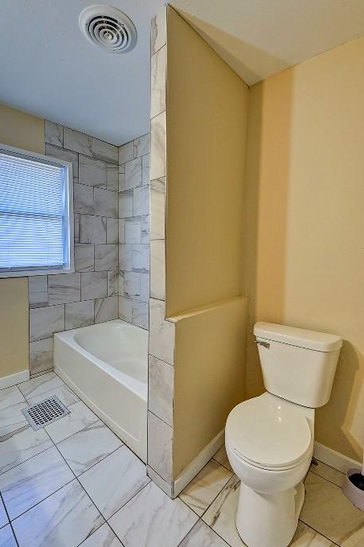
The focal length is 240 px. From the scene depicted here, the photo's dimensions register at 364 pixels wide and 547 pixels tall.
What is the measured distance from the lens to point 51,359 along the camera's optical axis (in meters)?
2.44

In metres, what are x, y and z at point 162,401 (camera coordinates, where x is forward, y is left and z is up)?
(1.25, 0.10, -0.66)

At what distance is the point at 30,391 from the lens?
215 centimetres

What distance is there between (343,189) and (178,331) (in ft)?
3.95

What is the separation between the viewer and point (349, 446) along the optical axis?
4.56 ft

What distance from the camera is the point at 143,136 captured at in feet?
8.33

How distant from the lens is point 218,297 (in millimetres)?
1591

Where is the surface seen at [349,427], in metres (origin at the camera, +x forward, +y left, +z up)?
(1.38, -0.98, -0.89)

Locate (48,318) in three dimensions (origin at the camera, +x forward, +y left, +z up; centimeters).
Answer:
(239, 129, -43)

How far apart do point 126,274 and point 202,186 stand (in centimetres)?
172

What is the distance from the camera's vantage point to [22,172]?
2.19 metres

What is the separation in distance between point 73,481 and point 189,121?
79.9 inches

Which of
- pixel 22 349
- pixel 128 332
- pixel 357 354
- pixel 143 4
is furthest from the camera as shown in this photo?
pixel 128 332

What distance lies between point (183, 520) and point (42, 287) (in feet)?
6.75

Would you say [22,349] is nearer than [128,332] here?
Yes

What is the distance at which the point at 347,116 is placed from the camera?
1.28 m

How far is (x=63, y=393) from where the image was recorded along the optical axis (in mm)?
2126

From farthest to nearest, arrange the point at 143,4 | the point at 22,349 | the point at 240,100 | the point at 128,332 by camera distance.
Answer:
the point at 128,332
the point at 22,349
the point at 240,100
the point at 143,4

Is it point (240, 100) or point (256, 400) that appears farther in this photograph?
point (240, 100)

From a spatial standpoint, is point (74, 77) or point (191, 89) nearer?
point (191, 89)

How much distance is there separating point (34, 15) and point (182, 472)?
98.1 inches

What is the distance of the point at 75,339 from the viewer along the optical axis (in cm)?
238

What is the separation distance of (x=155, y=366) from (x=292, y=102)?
178 cm
